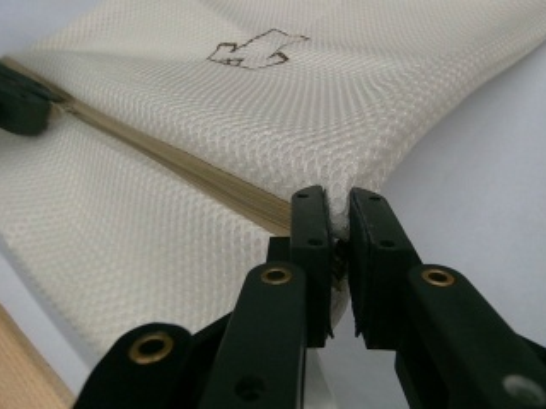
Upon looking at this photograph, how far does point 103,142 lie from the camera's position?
0.640 ft

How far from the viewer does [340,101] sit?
0.553 ft

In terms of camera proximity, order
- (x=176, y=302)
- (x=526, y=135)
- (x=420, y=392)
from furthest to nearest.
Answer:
(x=526, y=135) → (x=176, y=302) → (x=420, y=392)

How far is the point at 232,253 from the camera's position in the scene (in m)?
0.128

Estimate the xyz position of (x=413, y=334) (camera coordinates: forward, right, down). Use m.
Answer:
(0.068, 0.027, 0.025)

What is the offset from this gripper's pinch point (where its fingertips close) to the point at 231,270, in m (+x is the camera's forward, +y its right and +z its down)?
(0.015, -0.032, 0.016)

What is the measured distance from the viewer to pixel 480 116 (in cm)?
19.9

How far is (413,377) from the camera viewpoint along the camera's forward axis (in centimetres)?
6.6

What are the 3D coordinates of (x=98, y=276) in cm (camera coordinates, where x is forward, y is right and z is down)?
(16.3, -7.4, 3.1)

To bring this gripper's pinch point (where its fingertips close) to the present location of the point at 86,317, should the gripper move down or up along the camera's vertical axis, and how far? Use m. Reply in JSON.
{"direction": "down", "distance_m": 0.036}

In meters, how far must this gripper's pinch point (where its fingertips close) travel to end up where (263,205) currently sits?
0.031

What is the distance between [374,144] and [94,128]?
0.151m

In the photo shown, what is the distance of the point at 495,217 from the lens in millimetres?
164

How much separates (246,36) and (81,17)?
0.143m

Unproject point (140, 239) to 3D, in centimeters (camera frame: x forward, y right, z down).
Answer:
(16.5, -5.7, 1.5)

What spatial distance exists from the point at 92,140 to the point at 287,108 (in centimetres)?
10.4

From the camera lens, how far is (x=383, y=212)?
88 millimetres

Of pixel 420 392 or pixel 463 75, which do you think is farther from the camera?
pixel 463 75

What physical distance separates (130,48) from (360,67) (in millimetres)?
177

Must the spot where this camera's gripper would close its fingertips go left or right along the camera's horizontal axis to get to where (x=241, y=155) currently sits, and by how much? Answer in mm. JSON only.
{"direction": "left", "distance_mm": 30}

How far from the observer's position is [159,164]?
0.174 m

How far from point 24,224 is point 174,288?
0.335 ft

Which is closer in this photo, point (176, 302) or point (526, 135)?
point (176, 302)

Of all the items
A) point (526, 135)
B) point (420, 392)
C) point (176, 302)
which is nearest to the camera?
point (420, 392)

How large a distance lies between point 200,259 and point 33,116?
128mm

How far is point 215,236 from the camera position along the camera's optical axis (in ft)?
0.450
